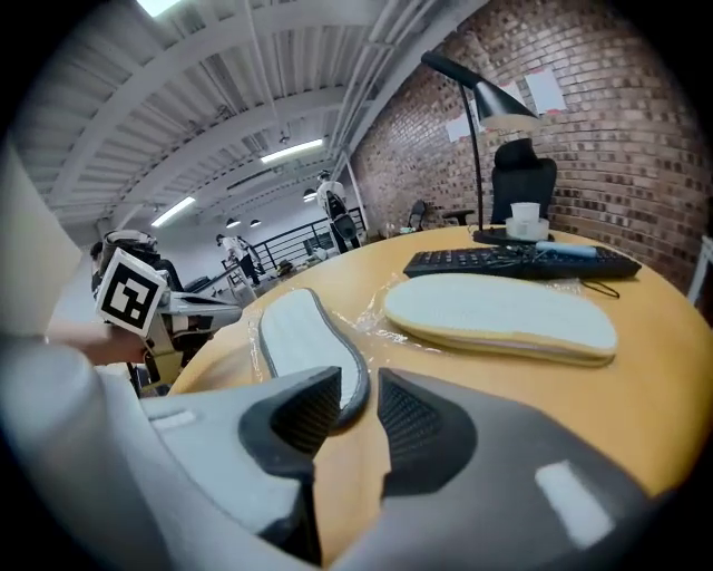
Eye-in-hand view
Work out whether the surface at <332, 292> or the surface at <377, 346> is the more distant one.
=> surface at <332, 292>
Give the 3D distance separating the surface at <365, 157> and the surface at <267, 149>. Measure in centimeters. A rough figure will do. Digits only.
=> 228
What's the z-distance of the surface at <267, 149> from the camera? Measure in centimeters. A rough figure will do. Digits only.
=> 298
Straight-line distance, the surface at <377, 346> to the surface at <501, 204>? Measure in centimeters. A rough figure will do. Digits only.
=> 133
